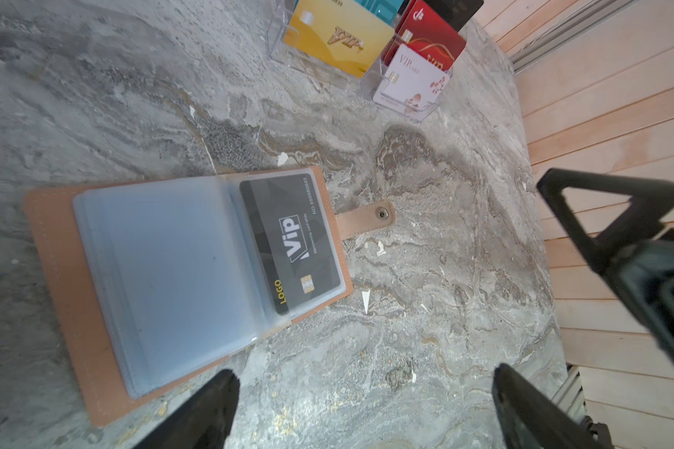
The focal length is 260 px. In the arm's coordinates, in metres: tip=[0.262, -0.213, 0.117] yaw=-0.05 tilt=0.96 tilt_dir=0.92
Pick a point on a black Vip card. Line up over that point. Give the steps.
Black Vip card: at (292, 241)
Going straight down, the gripper lands at: (258, 350)
Gap right in the image: about 0.012 m
Gap up in the image: about 0.069 m
Image right, in the arm's axes = (cos(yaw), sin(yaw)) = (cos(-0.05), sin(-0.05)) = (0.999, -0.050)
Image up, in the arm's axes = (-sin(yaw), cos(yaw)) = (0.050, 0.999)
Move = gap right * image right + gap up * image up = 0.012 * (0.999, -0.050) + 0.069 * (0.050, 0.999) = (0.015, 0.068) m
Goal = tip + move = (0.262, -0.213) + (0.015, 0.068) = (0.277, -0.145) m
Distance to move = sqrt(0.015^2 + 0.068^2) = 0.070 m
Lined up already (within 0.02 m)? 0.070 >= 0.02, so no
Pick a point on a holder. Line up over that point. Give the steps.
Holder: at (72, 273)
Going straight down, the gripper lands at: (258, 350)
Gap right in the image: about -0.092 m
Gap up in the image: about 0.039 m
Image right, in the arm's axes = (cos(yaw), sin(yaw)) = (cos(-0.05), sin(-0.05)) = (0.999, -0.050)
Image up, in the arm's axes = (-sin(yaw), cos(yaw)) = (0.050, 0.999)
Move = gap right * image right + gap up * image up = -0.092 * (0.999, -0.050) + 0.039 * (0.050, 0.999) = (-0.090, 0.044) m
Goal = tip + move = (0.262, -0.213) + (-0.090, 0.044) = (0.172, -0.169) m
Distance to move = sqrt((-0.090)^2 + 0.044^2) = 0.100 m
Lined up already (within 0.02 m)? 0.100 >= 0.02, so no
